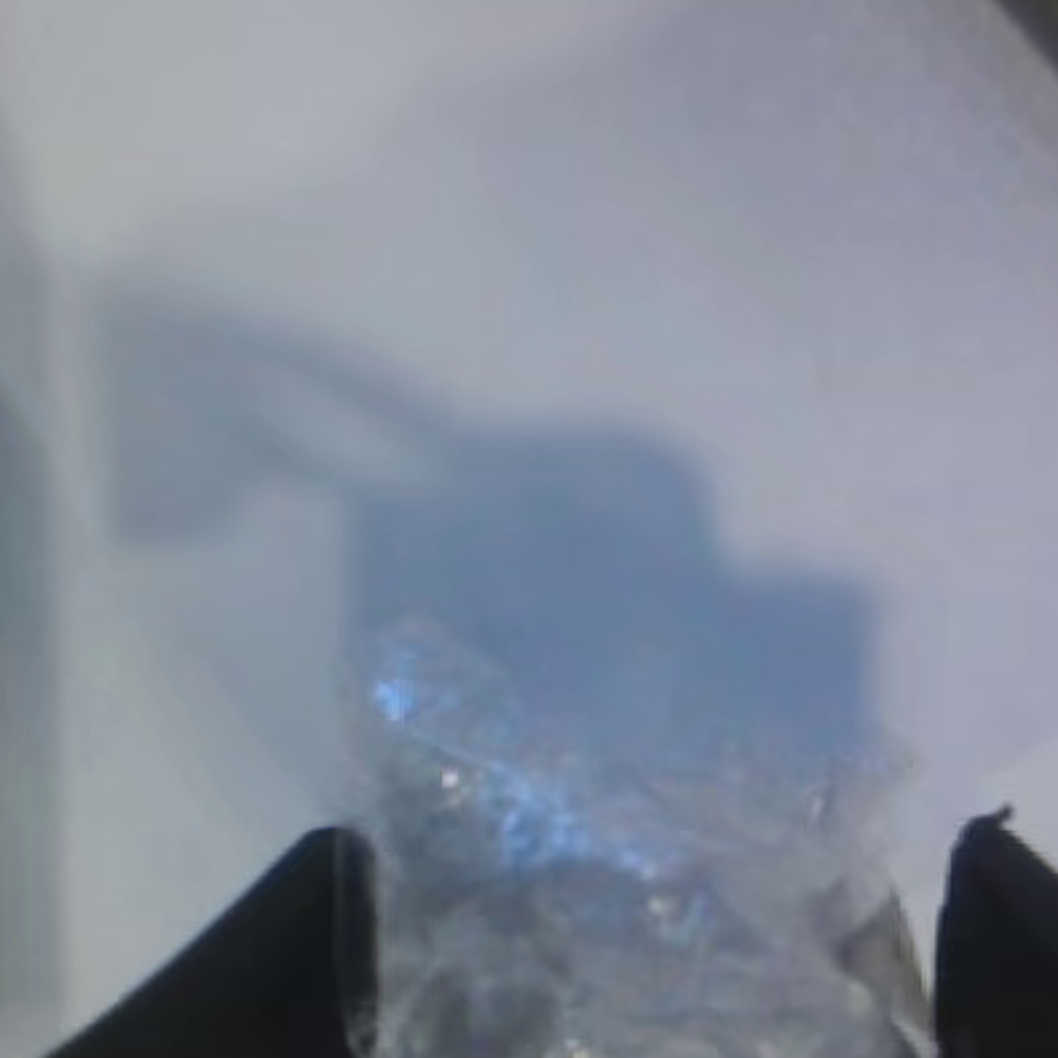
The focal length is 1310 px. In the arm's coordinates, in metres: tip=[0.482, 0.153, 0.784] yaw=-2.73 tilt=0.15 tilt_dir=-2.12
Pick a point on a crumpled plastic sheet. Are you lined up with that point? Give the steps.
Crumpled plastic sheet: at (633, 1021)
Going straight down, the gripper lands at: (654, 904)
Offset right in the picture: about -0.003 m
Offset up in the picture: about -0.009 m
Picture right, in the arm's axes = (cos(yaw), sin(yaw)) = (cos(-2.73), sin(-2.73)) = (-0.916, -0.400)
Picture up, in the arm's axes = (-sin(yaw), cos(yaw)) = (0.400, -0.916)
Move = offset right * picture right + offset up * picture up = -0.003 * (-0.916, -0.400) + (-0.009) * (0.400, -0.916) = (-0.001, 0.009) m
Goal = tip + move = (0.482, 0.153) + (-0.001, 0.009) = (0.481, 0.162) m
Length of the move = sqrt((-0.001)^2 + 0.009^2) = 0.009 m
Lined up (within 0.02 m)? 0.009 < 0.02, so yes
